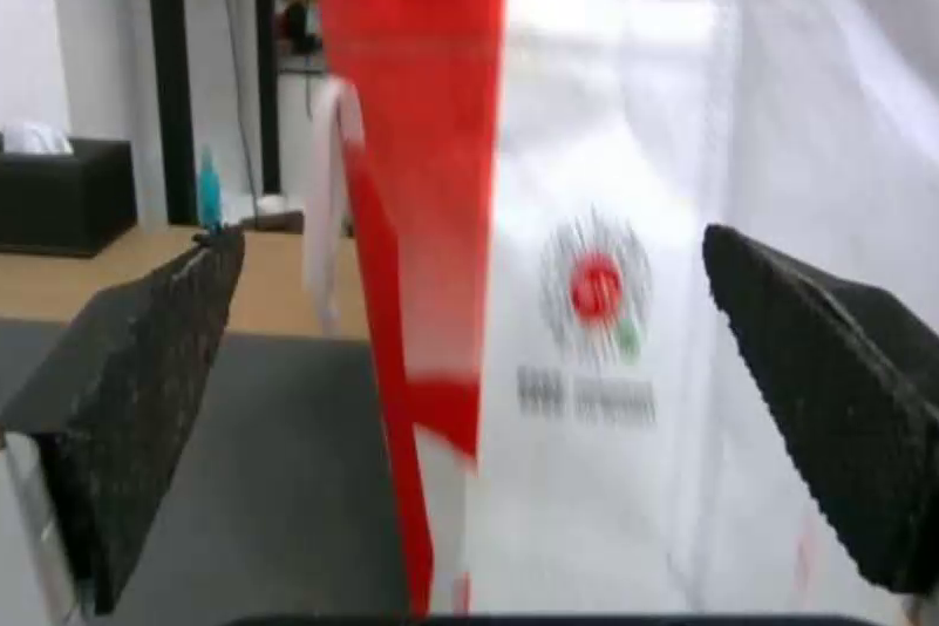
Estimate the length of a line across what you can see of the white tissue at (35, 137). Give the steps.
True span ≈ 8.5 cm
Edge pixels: (2, 137), (66, 137)
Span in the image = 66 − 2 = 64 px
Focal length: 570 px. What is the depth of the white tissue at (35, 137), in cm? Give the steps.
Distance from the camera = focal length × true span / span in the image = 570 × 8.5 / 64 = 75.7 cm
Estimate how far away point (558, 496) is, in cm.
24.8
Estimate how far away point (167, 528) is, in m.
0.396
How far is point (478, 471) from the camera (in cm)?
25.1
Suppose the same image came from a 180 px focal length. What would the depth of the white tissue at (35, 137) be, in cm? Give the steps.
Distance from the camera = focal length × true span / span in the image = 180 × 8.5 / 64 = 23.9 cm
